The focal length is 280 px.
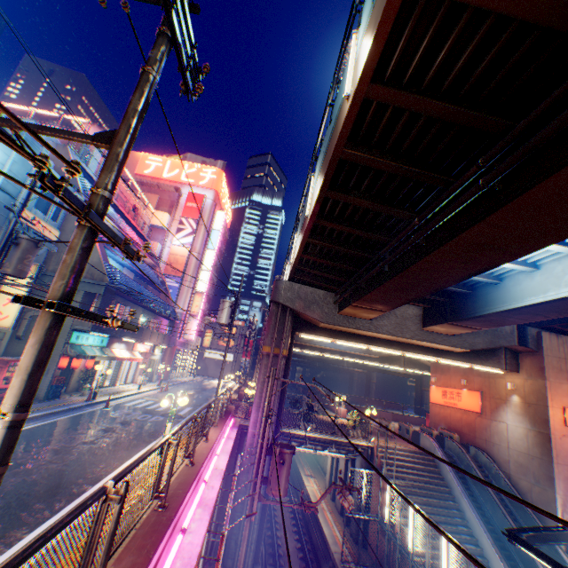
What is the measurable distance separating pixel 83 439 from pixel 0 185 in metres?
11.8

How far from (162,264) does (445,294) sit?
120 feet

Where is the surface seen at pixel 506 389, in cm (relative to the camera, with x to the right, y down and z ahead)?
(1556, 736, 1988)

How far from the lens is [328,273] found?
15.6m

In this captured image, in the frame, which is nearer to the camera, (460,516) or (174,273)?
(460,516)

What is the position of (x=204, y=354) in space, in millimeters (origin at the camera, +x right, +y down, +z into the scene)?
(-17314, 15380, 61906)

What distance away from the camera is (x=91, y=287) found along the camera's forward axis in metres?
18.1

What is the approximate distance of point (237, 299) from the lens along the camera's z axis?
66.0 feet

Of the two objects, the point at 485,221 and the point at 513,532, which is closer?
the point at 485,221

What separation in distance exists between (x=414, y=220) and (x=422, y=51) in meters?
4.64

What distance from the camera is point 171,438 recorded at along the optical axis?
591 centimetres

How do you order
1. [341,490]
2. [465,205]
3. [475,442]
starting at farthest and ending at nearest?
[475,442], [341,490], [465,205]

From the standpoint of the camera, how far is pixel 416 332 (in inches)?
702

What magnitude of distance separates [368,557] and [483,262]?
18.6 metres

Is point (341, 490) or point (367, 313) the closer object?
point (341, 490)

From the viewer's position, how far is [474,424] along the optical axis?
22.1 metres

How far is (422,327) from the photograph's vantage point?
1792cm

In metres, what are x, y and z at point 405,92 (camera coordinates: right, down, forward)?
(2.37, -3.74, 5.55)

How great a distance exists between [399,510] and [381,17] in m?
19.7

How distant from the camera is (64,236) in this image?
18906mm

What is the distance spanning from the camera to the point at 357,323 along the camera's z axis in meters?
17.6

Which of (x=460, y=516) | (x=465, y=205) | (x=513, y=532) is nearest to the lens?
(x=465, y=205)

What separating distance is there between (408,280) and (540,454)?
16.0 meters
